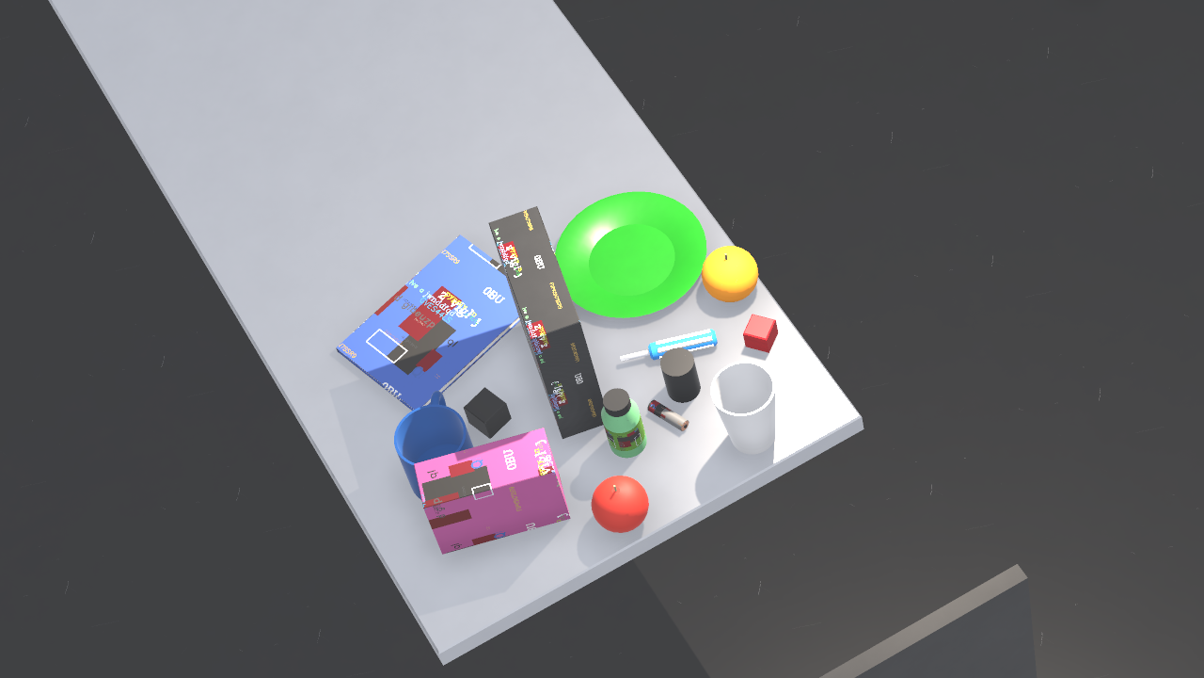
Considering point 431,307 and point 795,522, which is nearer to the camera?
point 431,307

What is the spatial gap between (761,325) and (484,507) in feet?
1.286

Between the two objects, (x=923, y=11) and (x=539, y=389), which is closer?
(x=539, y=389)

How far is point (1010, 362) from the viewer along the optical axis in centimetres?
448.4

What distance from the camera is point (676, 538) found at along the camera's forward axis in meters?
4.409

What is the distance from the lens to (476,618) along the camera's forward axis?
10.997 feet

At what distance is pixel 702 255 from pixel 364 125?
49.3cm

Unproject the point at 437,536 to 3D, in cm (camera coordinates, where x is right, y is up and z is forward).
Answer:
(-18.3, -21.9, 337.1)

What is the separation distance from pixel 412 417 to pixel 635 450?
0.254 m

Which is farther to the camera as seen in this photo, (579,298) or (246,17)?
(246,17)

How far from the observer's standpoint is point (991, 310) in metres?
4.540

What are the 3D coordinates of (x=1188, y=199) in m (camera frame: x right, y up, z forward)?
(0.889, 0.212, 4.595)

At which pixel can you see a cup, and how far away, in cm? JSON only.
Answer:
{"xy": [746, 405], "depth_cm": 341.9}

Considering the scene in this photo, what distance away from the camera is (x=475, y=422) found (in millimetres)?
3474

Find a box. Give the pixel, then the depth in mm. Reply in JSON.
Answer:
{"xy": [549, 321], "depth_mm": 3302}

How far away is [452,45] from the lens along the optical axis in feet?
12.523

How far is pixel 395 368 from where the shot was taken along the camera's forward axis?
3.544 metres

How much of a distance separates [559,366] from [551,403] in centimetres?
6.7

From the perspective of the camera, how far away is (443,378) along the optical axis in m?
3.526
